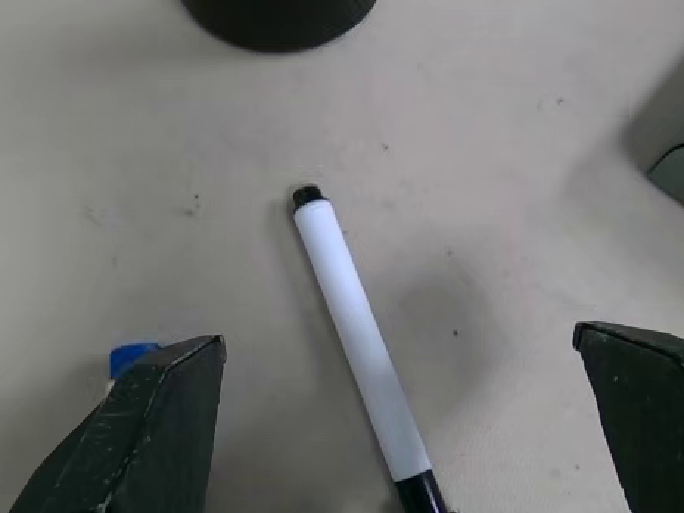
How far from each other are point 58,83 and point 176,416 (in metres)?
0.111

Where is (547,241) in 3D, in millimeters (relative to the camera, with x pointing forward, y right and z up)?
(140, 50, 4)

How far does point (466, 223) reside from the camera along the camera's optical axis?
0.140 m

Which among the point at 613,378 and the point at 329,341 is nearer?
the point at 613,378

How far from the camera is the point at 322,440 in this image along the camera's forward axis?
12.4cm

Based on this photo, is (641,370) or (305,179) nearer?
(641,370)

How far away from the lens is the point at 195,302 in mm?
132

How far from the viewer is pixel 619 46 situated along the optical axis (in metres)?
0.157

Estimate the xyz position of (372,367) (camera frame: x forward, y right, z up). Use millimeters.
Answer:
(125, 7, -24)

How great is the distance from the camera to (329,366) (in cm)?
13.0

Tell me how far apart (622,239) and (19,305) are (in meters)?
0.143

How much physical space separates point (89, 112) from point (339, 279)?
77 mm

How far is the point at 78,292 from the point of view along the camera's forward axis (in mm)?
133

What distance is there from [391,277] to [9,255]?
0.089 m

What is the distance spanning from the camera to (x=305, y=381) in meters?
0.128

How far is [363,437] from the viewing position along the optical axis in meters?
0.125
